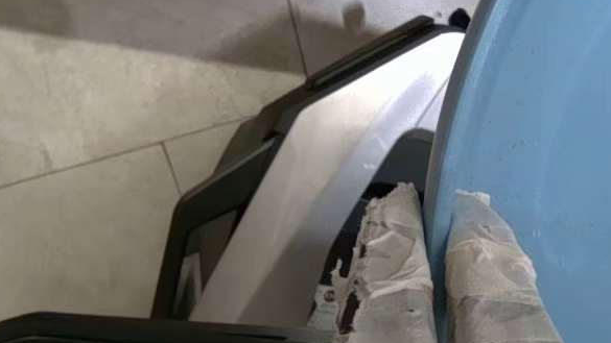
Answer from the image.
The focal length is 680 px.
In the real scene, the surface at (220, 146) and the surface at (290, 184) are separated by 24.5 cm, point to point.
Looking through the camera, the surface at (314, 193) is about 60.9 cm away.
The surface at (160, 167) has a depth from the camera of 82.4 cm.
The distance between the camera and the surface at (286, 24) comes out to 80.6 cm.
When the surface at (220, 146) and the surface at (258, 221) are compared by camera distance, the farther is the surface at (220, 146).
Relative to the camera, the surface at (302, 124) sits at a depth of 59.5 cm.
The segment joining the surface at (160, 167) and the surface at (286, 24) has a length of 22.1 cm.
